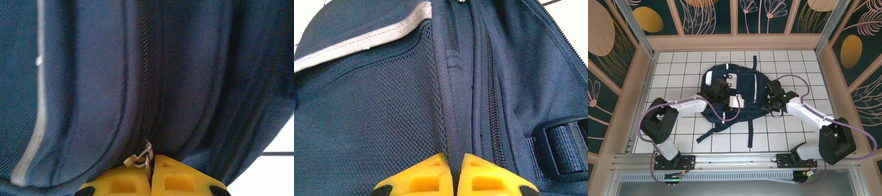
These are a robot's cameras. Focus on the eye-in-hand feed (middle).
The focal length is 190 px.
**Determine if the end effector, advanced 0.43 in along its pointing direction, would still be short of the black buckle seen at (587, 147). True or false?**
true

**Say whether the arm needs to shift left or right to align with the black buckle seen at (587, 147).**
right

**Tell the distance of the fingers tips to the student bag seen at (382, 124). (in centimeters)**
5.3

